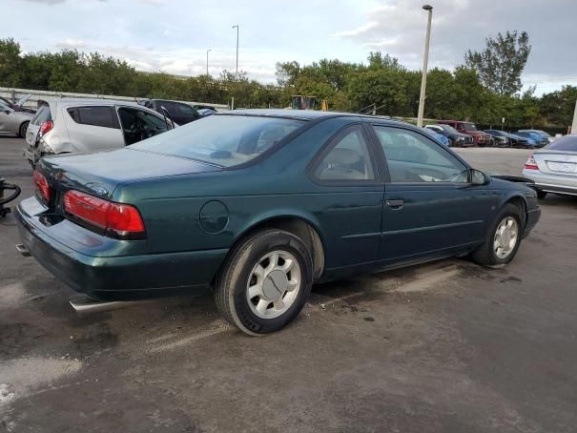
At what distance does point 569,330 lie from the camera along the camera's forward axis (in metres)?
3.95

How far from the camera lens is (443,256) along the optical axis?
4812 millimetres

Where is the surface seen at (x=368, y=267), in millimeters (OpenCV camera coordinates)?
(631, 403, 4099)

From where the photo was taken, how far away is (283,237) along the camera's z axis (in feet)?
11.1

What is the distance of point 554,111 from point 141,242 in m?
84.7

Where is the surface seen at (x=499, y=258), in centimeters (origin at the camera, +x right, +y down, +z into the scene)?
(219, 44, 543)

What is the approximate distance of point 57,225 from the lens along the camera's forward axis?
10.6ft

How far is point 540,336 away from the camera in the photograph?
3.81 metres

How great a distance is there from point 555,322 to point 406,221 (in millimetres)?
1390

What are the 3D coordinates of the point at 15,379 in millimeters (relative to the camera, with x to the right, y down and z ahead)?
(-1492, 889, 2816)

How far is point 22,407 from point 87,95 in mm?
35096

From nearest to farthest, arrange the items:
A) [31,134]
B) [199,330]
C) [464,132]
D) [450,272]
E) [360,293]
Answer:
[199,330] < [360,293] < [450,272] < [31,134] < [464,132]

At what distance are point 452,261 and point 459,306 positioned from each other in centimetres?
141

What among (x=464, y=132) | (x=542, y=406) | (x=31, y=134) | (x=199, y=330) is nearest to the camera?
(x=542, y=406)

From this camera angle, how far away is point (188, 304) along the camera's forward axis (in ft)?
13.0

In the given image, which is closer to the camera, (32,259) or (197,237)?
(197,237)

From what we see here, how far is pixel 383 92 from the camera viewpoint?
5221cm

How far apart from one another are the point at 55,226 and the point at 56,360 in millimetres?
815

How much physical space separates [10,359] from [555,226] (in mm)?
7832

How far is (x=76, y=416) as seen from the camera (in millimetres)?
2525

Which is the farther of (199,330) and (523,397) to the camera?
(199,330)

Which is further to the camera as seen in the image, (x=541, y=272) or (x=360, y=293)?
(x=541, y=272)

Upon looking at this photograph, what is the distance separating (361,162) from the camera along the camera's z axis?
3961 millimetres
